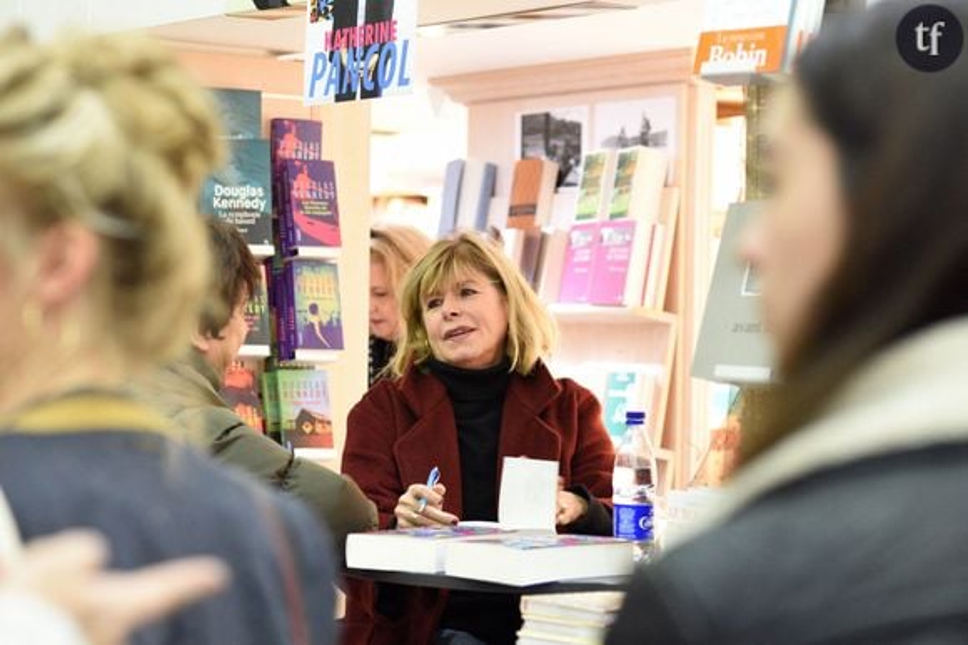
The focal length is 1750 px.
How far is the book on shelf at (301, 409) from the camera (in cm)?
611.7
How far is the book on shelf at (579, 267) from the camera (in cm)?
749.2
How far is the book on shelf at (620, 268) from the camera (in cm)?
729.7
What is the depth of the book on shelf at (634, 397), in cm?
734.4
